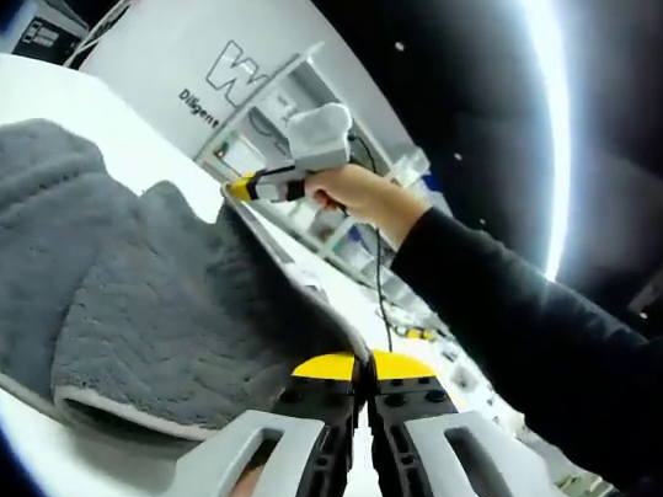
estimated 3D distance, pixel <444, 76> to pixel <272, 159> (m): 1.99
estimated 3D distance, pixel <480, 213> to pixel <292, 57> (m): 3.59
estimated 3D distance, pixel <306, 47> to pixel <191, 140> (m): 1.51
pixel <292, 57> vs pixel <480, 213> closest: pixel <292, 57>
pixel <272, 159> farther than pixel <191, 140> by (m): 0.49
